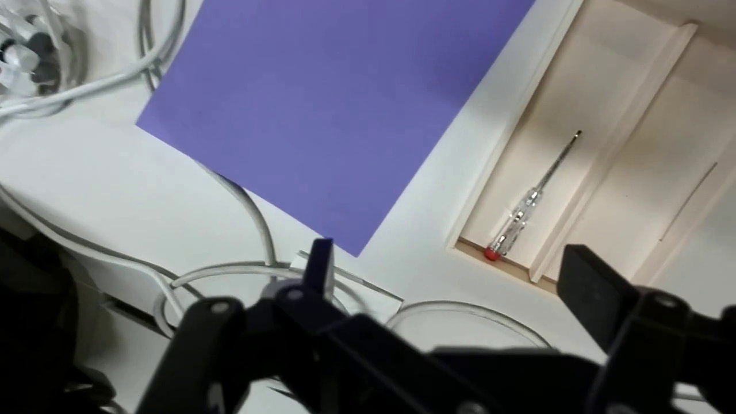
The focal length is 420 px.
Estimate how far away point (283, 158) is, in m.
0.430
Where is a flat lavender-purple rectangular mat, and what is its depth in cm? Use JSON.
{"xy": [339, 109], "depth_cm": 40.8}
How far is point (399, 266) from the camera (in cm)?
44.4
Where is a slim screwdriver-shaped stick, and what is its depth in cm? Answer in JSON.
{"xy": [528, 203], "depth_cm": 40.4}
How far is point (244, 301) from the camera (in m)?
0.484
